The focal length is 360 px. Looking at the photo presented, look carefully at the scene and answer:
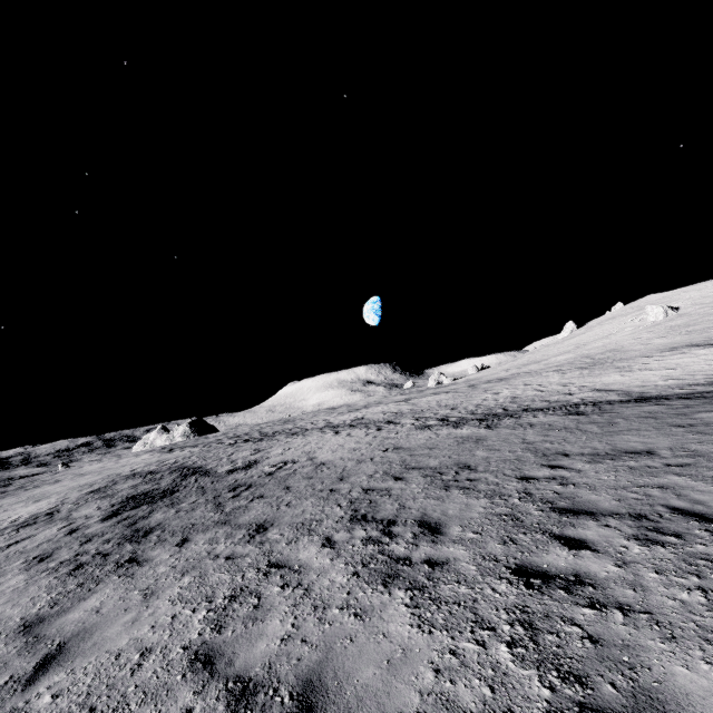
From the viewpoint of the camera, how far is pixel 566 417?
50.5 feet

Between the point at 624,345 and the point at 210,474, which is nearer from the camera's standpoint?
the point at 210,474

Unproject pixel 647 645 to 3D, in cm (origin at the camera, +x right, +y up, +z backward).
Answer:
(258, -256, -316)

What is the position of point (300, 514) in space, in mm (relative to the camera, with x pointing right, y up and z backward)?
(-1419, -3976, -8992)

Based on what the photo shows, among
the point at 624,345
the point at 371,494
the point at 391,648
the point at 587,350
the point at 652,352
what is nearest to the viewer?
the point at 391,648

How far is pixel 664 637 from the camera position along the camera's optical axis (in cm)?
321

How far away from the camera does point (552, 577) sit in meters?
4.40

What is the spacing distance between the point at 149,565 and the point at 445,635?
260 inches

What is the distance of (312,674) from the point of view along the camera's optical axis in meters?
3.59

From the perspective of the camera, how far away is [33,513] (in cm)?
1769

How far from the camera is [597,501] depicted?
20.7 ft

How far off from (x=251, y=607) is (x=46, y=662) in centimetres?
267

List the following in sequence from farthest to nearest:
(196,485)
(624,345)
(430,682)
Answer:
(624,345) > (196,485) > (430,682)

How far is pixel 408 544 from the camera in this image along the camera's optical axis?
20.0 ft

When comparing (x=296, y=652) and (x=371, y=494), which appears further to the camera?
(x=371, y=494)

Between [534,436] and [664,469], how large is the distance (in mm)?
5641

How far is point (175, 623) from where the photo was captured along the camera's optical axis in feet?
16.5

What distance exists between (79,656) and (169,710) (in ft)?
7.28

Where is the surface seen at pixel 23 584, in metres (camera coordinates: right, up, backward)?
(-7.29, -5.00, -7.82)

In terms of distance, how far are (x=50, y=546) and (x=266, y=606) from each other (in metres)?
9.87

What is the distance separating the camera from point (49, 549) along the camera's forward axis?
10.3 metres

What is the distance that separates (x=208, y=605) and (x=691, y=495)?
7882mm

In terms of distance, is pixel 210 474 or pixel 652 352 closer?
pixel 210 474
